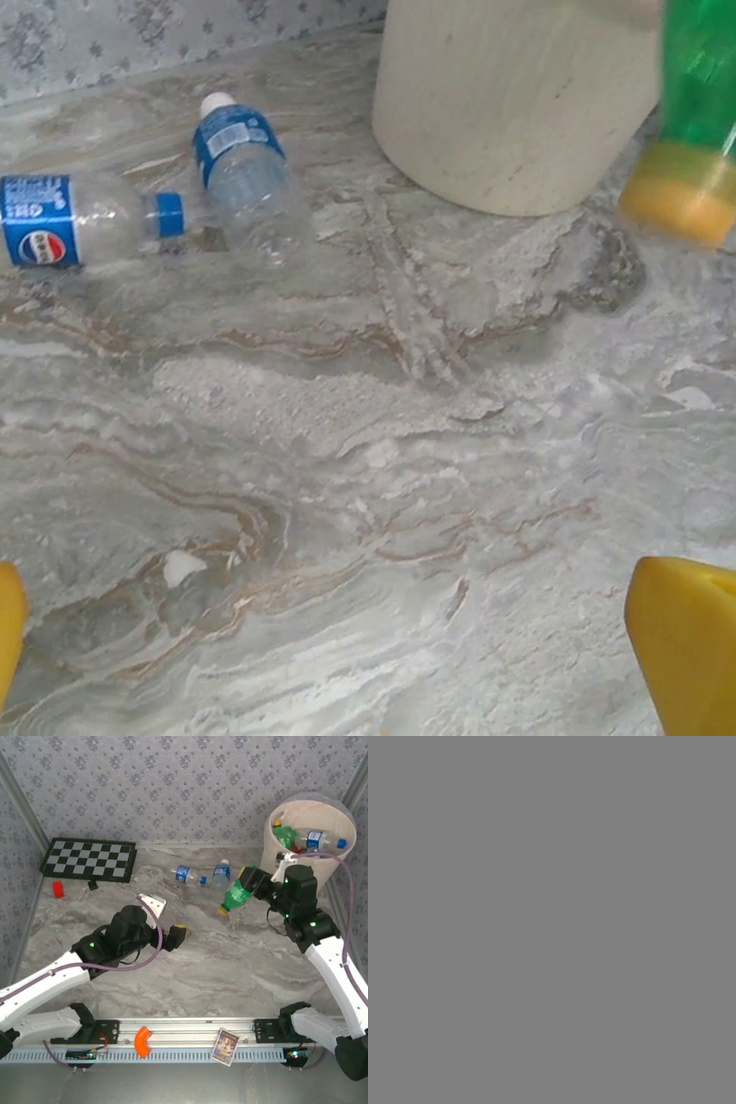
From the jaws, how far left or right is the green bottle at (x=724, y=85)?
Right 4.0 in.
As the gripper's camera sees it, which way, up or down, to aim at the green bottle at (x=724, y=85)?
Up.
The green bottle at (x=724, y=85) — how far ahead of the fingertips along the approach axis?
3.9 in.
